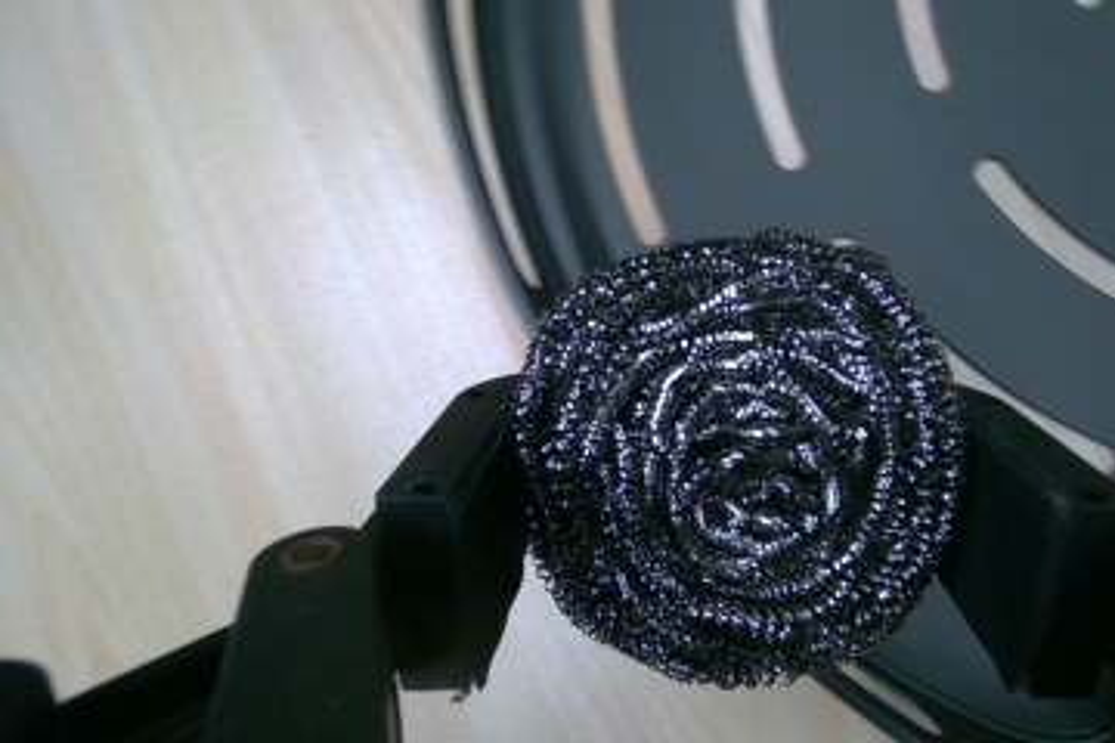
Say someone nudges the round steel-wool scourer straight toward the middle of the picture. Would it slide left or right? left
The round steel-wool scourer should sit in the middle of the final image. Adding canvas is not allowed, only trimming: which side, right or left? left
